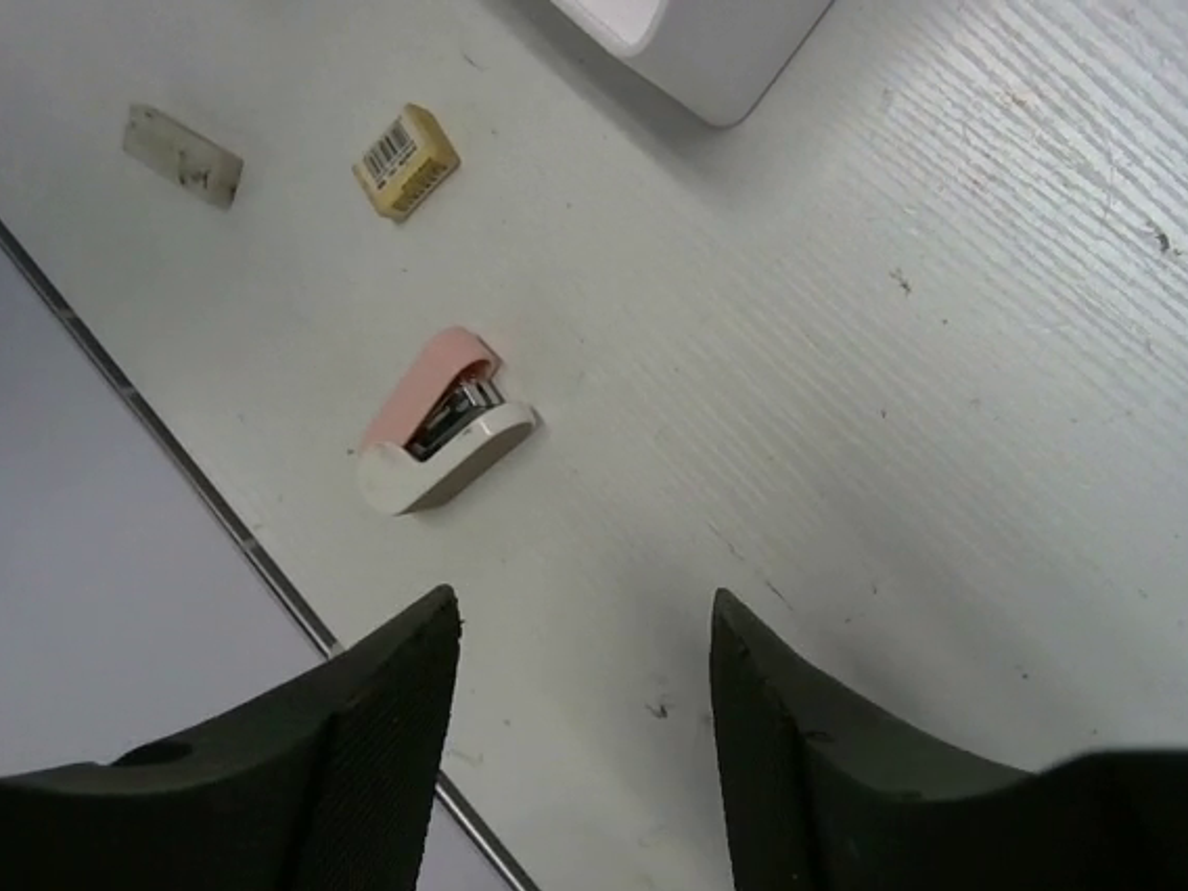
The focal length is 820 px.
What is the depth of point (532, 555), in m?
0.294
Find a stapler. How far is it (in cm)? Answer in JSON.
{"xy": [442, 427], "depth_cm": 27.7}
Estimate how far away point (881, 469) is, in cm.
23.8
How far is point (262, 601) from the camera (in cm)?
35.5
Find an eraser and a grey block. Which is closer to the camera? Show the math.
Eraser: pixel (406, 162), depth ≈ 27.5 cm
Grey block: pixel (180, 153), depth ≈ 32.0 cm
Comparison: 27.5 < 32.0
Answer: eraser
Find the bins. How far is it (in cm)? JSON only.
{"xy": [699, 42], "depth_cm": 18.9}
